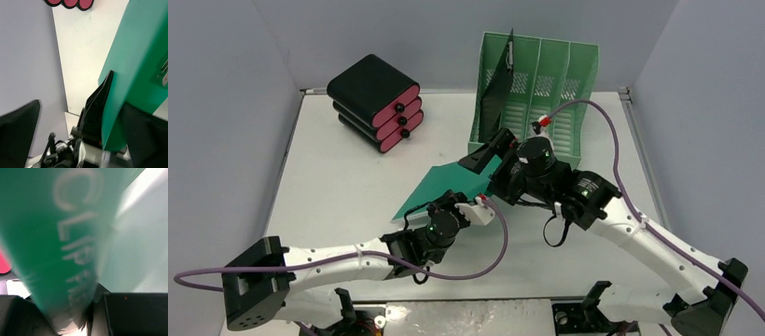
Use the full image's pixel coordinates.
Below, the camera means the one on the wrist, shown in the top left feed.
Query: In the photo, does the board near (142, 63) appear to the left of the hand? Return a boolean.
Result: false
